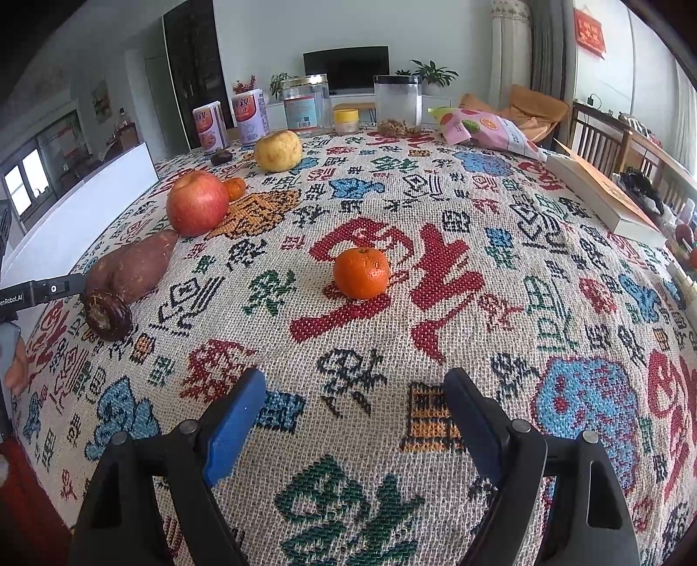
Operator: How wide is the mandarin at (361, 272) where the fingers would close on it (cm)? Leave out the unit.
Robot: 3.2
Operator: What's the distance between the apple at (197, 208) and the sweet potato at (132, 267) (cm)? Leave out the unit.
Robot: 7.9
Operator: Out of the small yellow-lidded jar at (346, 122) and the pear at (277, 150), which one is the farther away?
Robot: small yellow-lidded jar
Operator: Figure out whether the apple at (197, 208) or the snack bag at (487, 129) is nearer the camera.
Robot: apple
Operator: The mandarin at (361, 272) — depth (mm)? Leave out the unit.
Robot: 143
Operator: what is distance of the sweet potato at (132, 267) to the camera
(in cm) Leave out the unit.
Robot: 15.7
